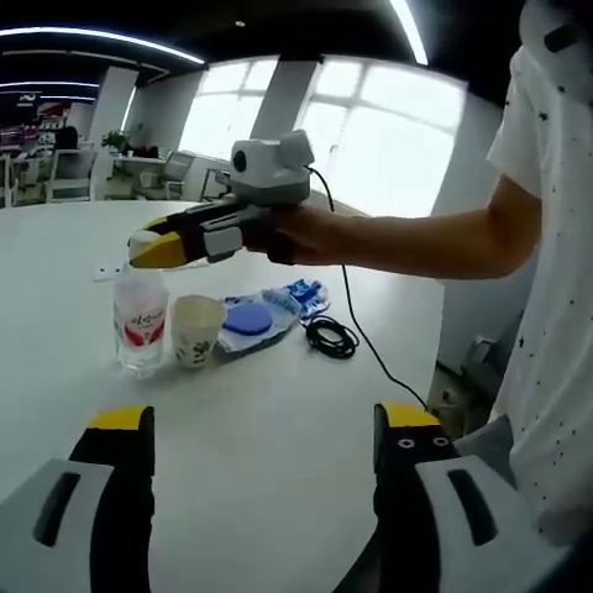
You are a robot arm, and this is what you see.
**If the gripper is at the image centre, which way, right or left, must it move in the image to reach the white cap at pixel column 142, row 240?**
left

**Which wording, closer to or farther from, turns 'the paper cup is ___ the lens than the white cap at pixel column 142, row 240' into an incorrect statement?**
closer to

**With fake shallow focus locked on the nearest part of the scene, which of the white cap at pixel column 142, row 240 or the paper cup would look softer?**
the paper cup

